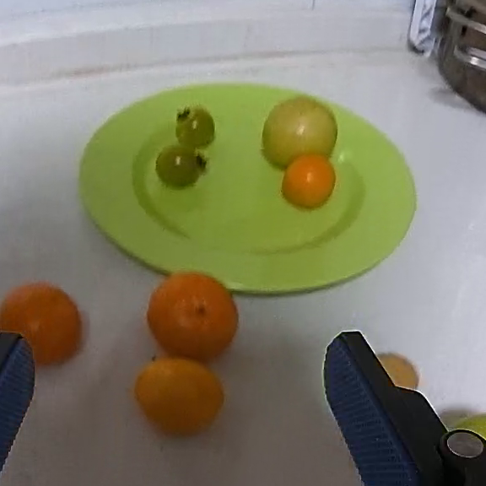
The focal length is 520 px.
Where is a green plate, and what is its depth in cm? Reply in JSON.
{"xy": [230, 228], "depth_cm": 30.9}
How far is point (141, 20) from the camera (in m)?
0.470
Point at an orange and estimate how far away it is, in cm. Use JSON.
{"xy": [193, 311], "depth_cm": 22.4}
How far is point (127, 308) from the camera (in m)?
0.268
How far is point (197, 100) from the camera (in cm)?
40.5
